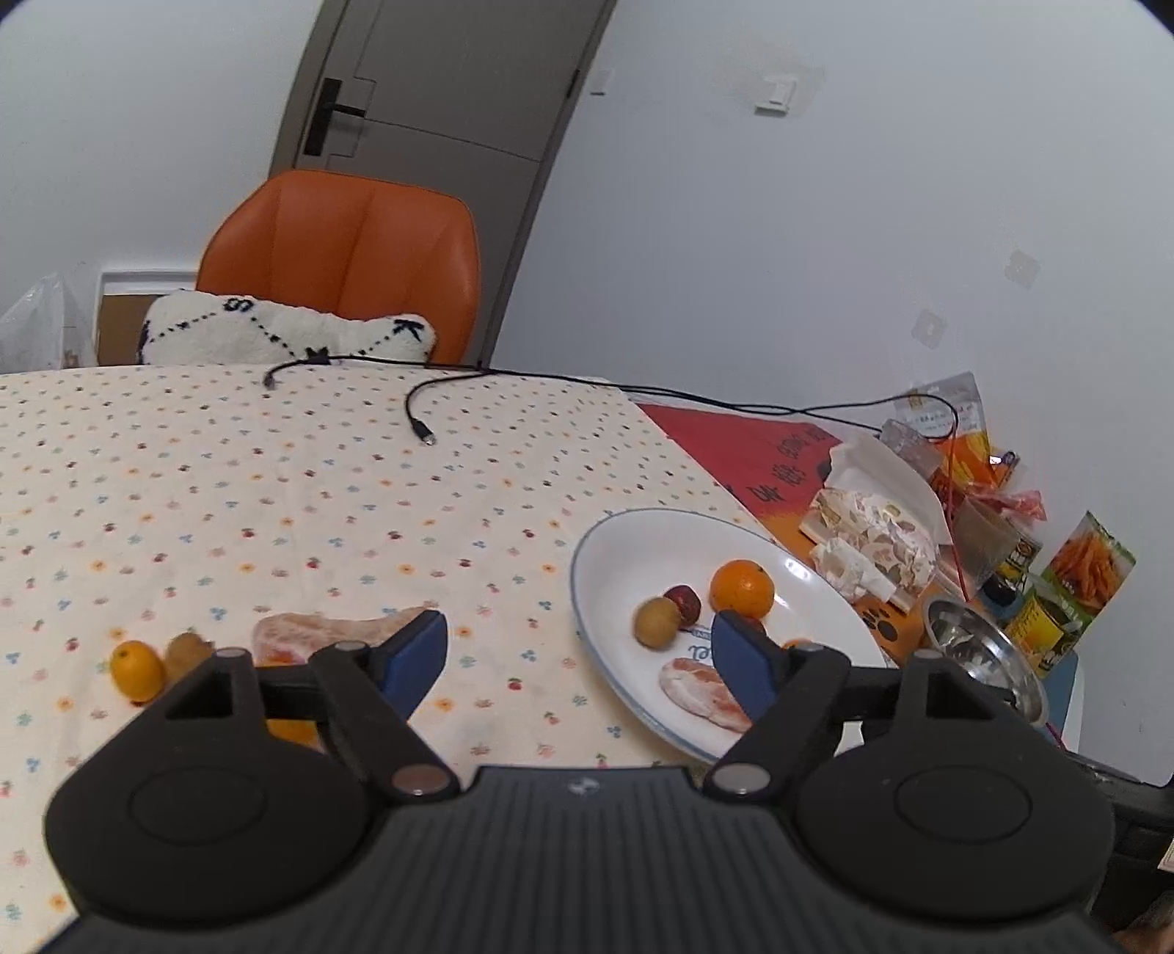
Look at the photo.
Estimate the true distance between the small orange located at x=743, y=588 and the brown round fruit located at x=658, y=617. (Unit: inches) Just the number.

2.7

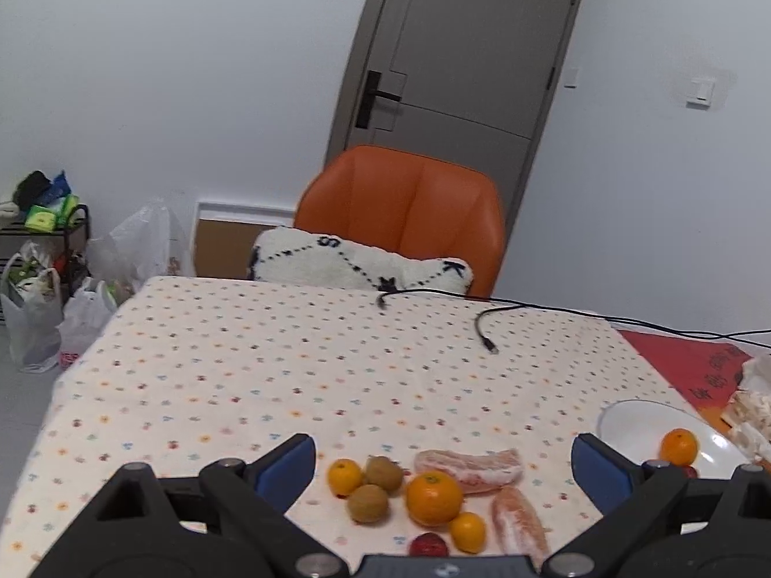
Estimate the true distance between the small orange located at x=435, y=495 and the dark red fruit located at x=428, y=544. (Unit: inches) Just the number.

1.3

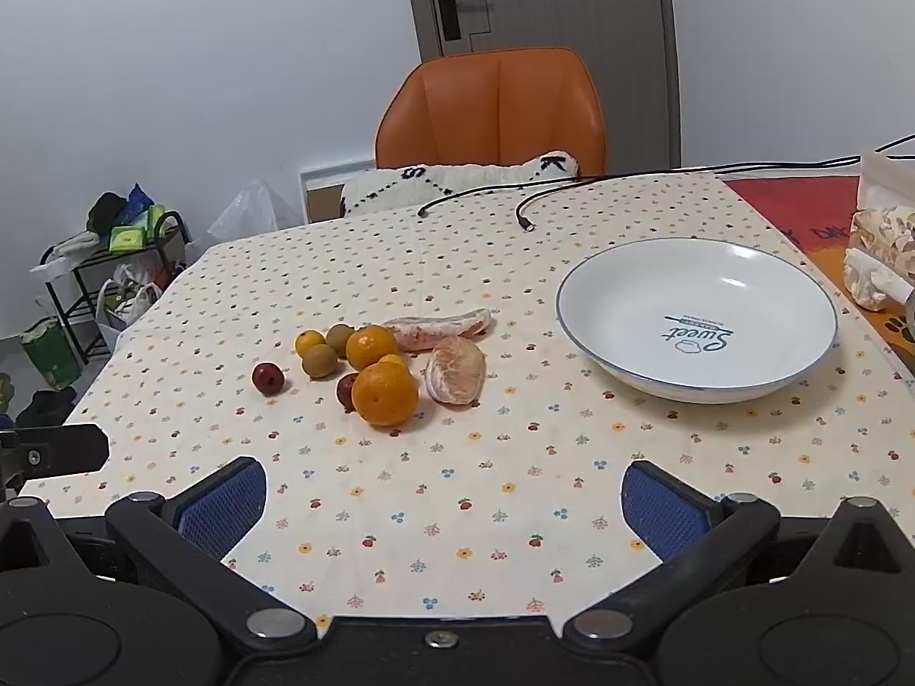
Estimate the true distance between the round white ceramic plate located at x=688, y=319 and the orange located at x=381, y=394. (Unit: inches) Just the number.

9.3

